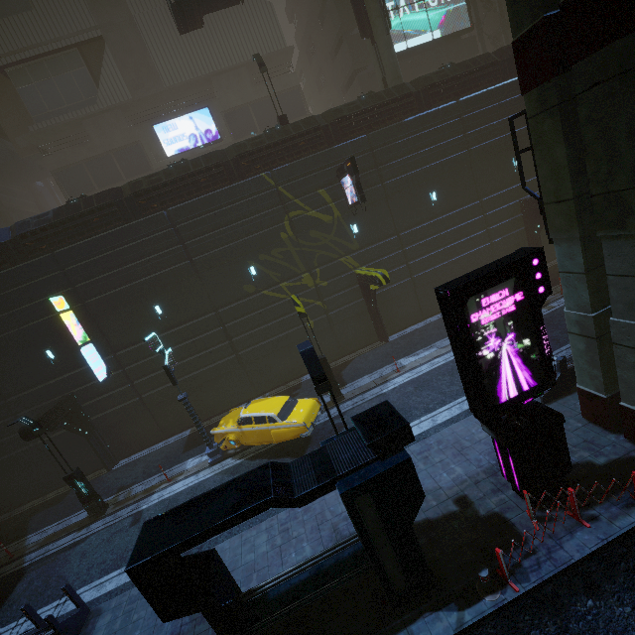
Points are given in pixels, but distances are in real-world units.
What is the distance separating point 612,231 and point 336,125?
15.6 meters

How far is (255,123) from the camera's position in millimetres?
30562

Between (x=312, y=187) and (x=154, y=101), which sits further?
(x=154, y=101)

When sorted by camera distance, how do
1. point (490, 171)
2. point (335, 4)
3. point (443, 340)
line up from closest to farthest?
point (443, 340) → point (490, 171) → point (335, 4)

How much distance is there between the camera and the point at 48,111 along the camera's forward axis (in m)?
27.6

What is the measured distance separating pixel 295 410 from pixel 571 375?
10.0 meters

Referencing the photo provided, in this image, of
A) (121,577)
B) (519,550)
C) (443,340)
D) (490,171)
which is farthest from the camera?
(490,171)

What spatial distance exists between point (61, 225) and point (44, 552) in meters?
15.2

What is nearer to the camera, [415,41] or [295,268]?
[295,268]

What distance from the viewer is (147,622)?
884 cm

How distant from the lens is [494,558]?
23.5 ft

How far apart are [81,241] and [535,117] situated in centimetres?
1938

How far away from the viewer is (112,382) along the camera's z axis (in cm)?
1788

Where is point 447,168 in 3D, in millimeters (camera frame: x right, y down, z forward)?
(8026, -9186, 19531)

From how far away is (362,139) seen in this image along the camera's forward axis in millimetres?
18172

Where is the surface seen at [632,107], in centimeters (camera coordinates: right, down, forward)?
(564, -376, 568)

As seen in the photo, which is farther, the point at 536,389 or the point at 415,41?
the point at 415,41

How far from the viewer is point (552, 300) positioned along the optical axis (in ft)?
56.2

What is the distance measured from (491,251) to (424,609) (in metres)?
20.2

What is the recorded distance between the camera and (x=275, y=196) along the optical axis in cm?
1780

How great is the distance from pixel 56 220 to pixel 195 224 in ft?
22.9

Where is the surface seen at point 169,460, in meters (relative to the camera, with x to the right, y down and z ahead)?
(-7.79, 7.53, 16.67)

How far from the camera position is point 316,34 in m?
31.2
